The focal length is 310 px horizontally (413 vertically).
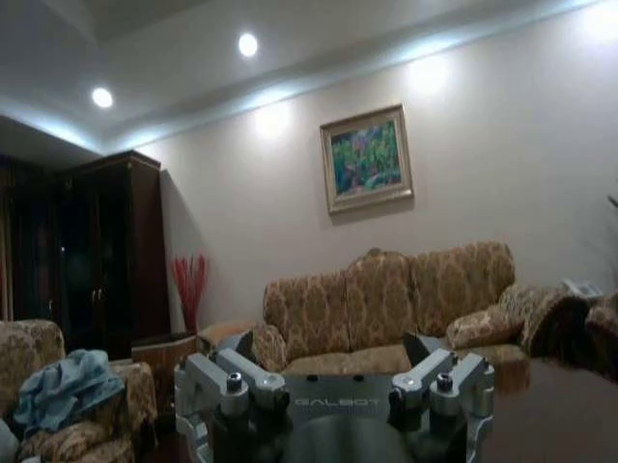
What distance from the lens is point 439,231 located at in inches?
111.10

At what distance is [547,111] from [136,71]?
12.021 feet

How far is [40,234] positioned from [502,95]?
4649 millimetres

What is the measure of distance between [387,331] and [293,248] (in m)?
1.106

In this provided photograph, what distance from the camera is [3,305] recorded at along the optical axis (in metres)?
3.185

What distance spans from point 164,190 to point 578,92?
4018 millimetres

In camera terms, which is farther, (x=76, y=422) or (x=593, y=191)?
(x=593, y=191)

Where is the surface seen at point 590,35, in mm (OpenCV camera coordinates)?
(2372, -1297, 2652)

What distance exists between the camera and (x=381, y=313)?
2531mm

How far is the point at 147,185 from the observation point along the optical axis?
126.97 inches

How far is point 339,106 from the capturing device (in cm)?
308.9

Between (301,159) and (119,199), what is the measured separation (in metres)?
1.811

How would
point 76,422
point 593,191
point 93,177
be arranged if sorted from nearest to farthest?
point 76,422, point 593,191, point 93,177

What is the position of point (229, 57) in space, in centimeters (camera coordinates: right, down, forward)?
(-76.8, -126.7, 291.8)

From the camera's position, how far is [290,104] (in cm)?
320.0

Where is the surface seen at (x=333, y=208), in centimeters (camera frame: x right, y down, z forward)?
(21.1, -21.1, 302.5)

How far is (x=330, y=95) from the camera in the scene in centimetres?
311.4

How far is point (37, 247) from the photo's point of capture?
10.613 feet

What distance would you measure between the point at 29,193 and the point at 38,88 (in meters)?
0.949

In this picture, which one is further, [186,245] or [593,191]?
[186,245]

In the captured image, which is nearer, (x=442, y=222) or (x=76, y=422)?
(x=76, y=422)

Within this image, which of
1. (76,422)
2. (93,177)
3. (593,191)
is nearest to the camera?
(76,422)

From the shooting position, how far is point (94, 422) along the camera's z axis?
61.86 inches
